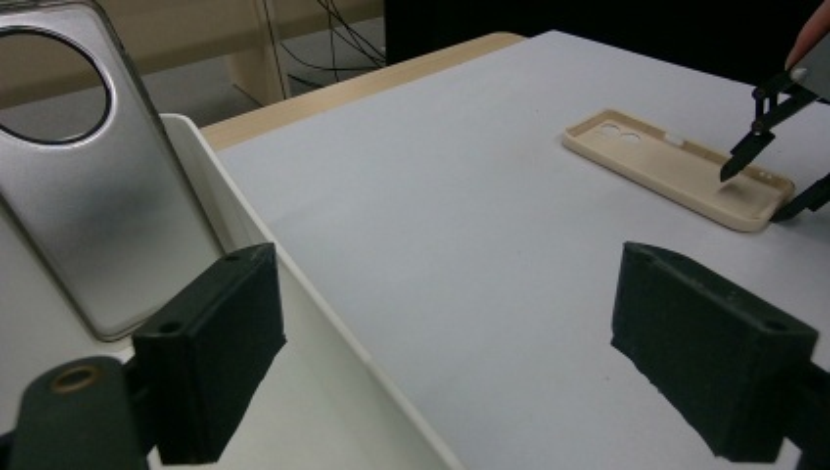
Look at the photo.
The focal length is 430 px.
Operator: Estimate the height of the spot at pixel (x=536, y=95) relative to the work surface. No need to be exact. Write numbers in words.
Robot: zero centimetres
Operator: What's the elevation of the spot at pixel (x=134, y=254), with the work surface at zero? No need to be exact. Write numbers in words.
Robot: four centimetres
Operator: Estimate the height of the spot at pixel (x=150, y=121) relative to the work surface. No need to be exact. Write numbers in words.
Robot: ten centimetres
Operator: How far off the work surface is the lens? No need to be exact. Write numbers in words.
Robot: twenty centimetres
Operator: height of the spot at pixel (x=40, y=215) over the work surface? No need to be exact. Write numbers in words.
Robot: seven centimetres
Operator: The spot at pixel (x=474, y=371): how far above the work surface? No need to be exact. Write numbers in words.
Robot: zero centimetres
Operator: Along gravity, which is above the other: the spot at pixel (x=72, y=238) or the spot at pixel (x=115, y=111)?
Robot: the spot at pixel (x=115, y=111)
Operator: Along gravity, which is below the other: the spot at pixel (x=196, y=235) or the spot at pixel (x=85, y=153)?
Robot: the spot at pixel (x=196, y=235)
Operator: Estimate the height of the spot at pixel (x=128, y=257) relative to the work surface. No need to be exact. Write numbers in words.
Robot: four centimetres
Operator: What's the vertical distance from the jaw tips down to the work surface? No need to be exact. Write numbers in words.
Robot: twelve centimetres
